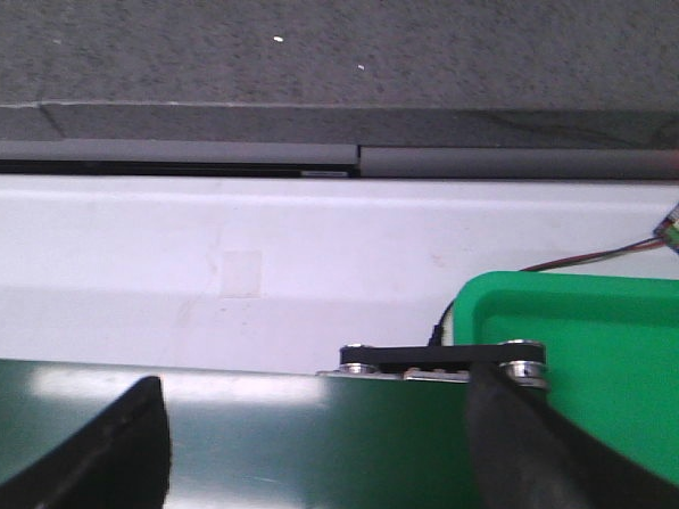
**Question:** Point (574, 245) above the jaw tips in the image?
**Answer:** Yes.

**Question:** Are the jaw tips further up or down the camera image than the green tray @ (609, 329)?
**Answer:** The jaw tips are further down in the camera image.

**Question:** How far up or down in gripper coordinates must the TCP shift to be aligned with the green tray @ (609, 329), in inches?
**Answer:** Move the gripper 4.2 in down.

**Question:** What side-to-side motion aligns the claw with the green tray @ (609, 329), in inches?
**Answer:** Probably 7.8 in to the right.

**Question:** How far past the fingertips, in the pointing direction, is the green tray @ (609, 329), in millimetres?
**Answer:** 246 mm or so.

